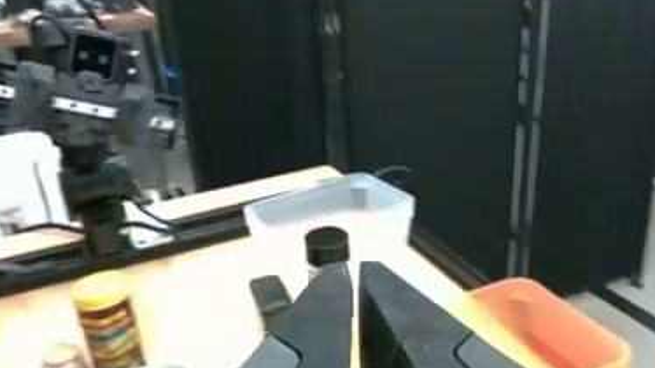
What distance separates the spot at (261, 93) from the camera?
about 5.2 ft
What depth does the camera see the spot at (503, 46) at?
about 5.1 ft
What's the camera depth reading for the spot at (498, 335)?
about 1.8 ft
What's the depth to the spot at (153, 239)?
about 2.5 ft
I'm trying to figure out how much farther back the spot at (309, 74) is than the spot at (288, 209). Any idea?
about 2.4 ft
Give the depth of the spot at (508, 153) relative to the camera.
about 5.5 ft
